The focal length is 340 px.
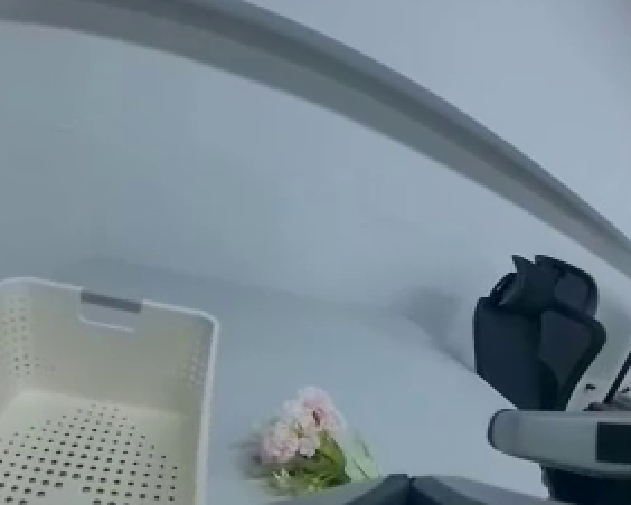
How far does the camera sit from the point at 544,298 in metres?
0.945

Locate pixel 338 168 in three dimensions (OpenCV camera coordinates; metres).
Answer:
(0.071, -0.275, 1.120)

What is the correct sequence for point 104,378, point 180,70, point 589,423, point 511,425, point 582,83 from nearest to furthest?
point 589,423 < point 511,425 < point 104,378 < point 180,70 < point 582,83

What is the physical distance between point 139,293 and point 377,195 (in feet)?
2.562

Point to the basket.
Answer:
(12, 445)

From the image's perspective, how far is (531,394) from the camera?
0.943 m

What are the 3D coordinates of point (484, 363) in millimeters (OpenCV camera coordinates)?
(464, 304, 821)

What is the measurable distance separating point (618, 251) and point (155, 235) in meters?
2.362

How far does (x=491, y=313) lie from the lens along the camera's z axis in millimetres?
865

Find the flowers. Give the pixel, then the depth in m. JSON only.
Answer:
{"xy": [307, 441], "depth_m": 0.336}

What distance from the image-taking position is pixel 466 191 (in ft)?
4.069

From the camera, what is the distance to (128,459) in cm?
31.2

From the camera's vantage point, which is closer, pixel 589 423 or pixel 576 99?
pixel 589 423

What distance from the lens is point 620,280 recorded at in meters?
1.615

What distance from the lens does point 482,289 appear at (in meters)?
1.365

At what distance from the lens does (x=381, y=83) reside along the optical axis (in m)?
1.073

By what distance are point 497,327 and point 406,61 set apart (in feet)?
2.798

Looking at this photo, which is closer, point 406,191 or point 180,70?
point 180,70

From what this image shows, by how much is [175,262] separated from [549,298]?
1.222 meters
